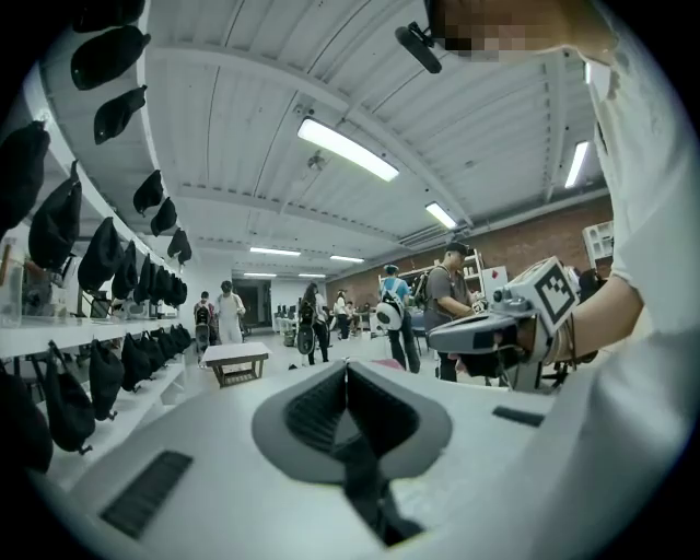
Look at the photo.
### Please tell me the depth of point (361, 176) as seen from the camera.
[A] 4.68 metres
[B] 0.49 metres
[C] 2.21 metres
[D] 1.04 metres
C

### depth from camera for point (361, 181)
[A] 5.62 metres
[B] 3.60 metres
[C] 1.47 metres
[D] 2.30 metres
D

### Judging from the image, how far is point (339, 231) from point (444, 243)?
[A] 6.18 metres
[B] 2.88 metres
B

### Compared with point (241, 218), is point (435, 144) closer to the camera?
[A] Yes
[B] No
A

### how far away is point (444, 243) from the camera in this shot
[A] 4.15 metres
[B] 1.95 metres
A

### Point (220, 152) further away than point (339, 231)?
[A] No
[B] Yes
A

